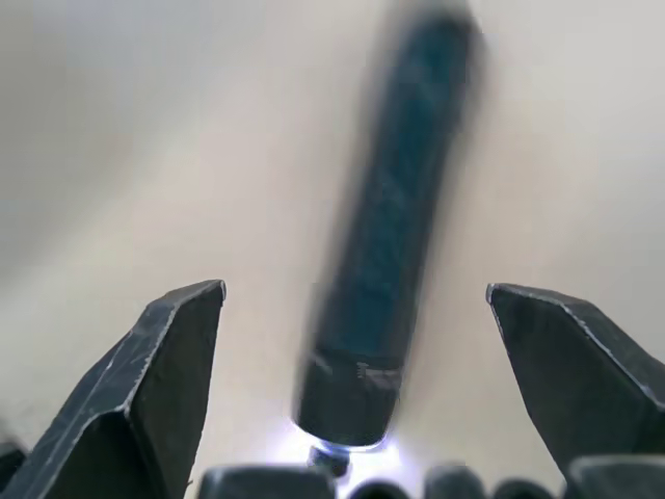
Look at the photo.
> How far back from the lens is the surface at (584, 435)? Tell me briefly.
The surface at (584, 435) sits about 0.072 m away.
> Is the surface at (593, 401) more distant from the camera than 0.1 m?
no
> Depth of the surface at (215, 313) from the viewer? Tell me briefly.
Roughly 0.095 m from the viewpoint.
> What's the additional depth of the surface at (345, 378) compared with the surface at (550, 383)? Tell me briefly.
Depth difference is 0.054 m.
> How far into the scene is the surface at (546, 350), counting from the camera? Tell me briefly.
Looks like 0.081 m.
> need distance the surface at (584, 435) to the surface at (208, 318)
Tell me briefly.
Best guess: 0.076 m.
